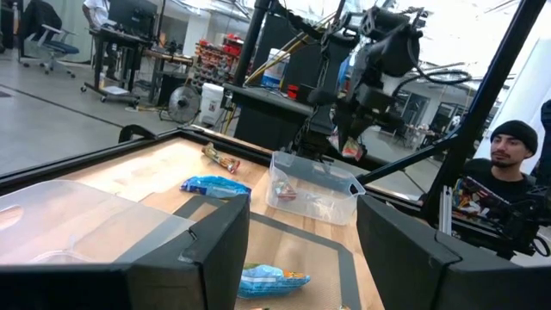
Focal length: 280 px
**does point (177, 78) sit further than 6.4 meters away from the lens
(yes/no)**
no

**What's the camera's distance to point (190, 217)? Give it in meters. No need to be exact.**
It's about 0.47 meters away.

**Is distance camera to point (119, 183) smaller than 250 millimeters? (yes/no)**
no

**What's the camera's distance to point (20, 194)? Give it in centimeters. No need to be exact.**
38 centimeters or so.

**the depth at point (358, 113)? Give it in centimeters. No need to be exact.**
53 centimeters.

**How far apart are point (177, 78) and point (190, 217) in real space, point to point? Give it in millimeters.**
Around 3677 millimeters, point to point.

